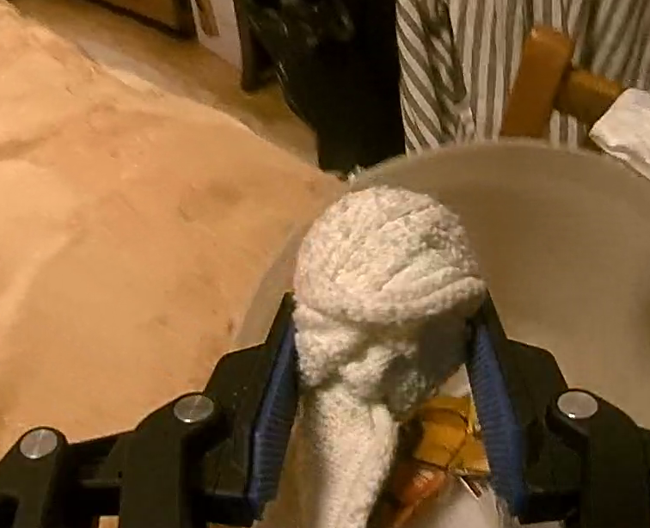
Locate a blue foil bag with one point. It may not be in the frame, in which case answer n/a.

n/a

